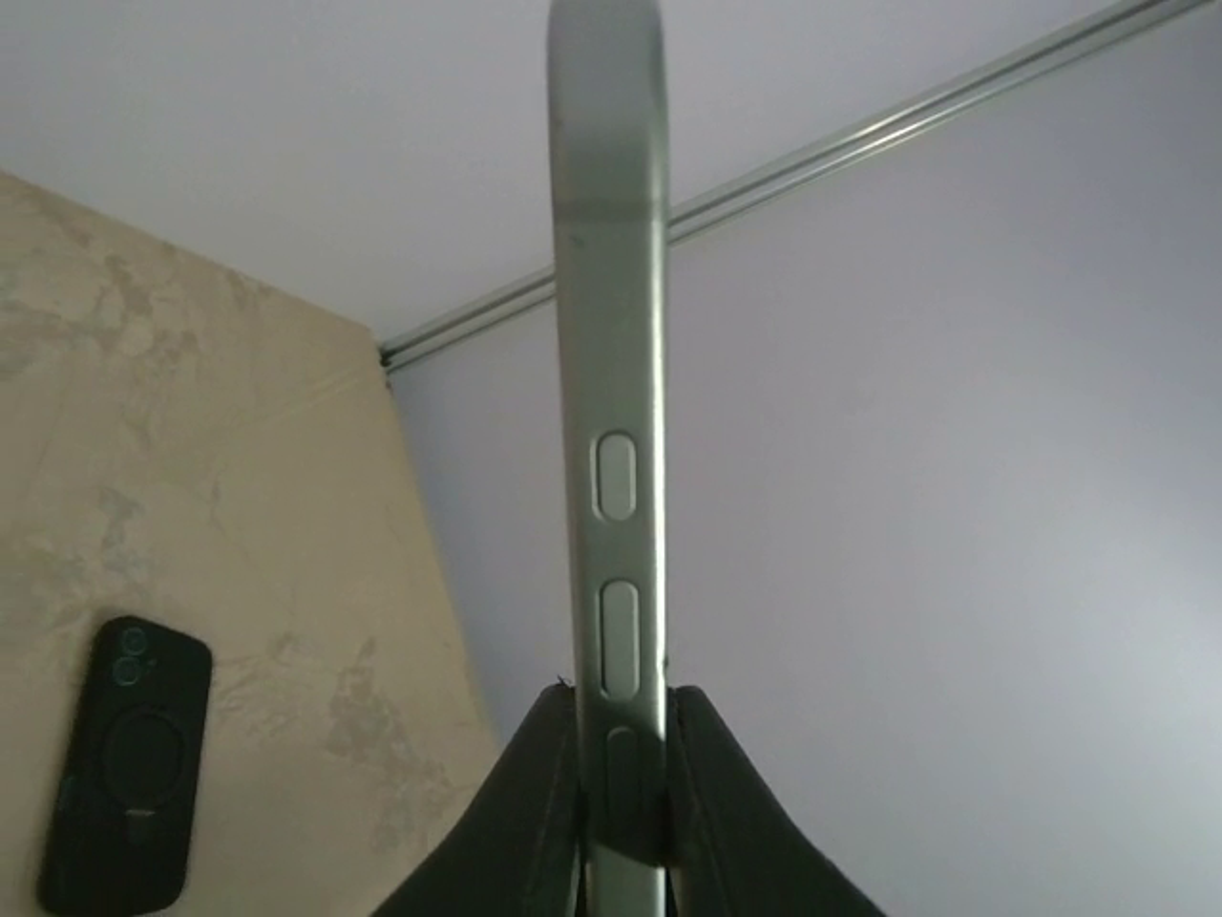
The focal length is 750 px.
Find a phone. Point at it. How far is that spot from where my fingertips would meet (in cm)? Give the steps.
Where the fingertips would meet: at (623, 725), depth ≈ 9.5 cm
Phone: at (125, 801), depth ≈ 38.8 cm
Ahead = object depth − fingertip depth = 38.8 − 9.5 = 29.3 cm
Right of the fingertips ≈ -25.9 cm
Down from the fingertips ≈ 14.5 cm
Distance = √(ahead² + right² + down²) = √(29.3² + (-25.9)² + 14.5²) = 41.7 cm
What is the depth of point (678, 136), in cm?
69.8
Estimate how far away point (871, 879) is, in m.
0.75
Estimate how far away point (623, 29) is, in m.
0.05
